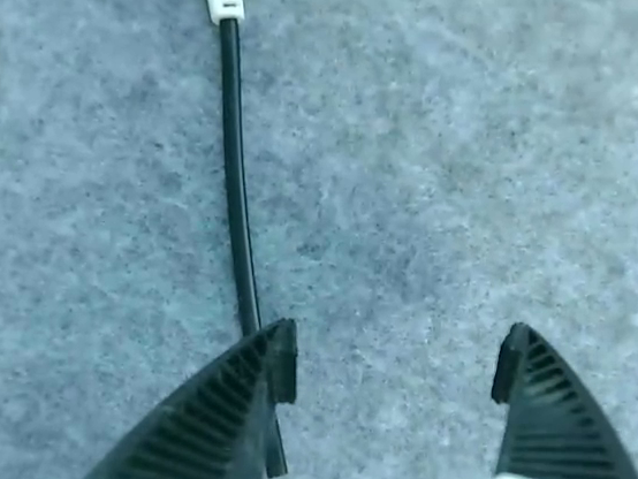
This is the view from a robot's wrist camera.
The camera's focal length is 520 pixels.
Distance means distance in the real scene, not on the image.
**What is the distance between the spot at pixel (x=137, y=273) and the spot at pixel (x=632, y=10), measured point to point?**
~17.2 cm

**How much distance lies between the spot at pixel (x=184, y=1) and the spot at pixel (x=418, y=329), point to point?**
~12.1 cm

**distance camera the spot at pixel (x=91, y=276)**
~15.0 cm

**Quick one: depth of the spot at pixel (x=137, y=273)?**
~15.0 cm

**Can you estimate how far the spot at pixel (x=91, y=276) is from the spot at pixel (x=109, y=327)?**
~1.5 cm

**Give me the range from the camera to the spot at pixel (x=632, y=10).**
~16.1 cm

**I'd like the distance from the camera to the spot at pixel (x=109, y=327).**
~14.8 cm

